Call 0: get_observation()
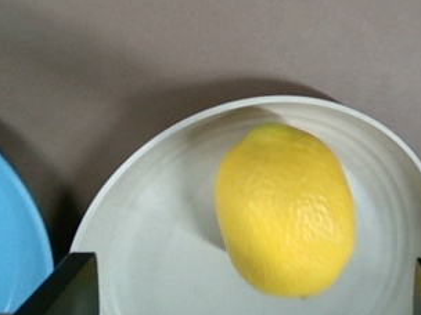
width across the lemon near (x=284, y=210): 6.2 centimeters
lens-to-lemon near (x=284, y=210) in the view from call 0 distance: 23.5 centimeters
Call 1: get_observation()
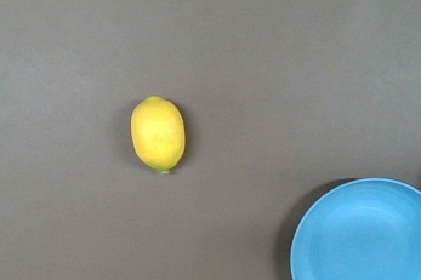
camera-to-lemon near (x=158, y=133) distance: 54.1 centimeters
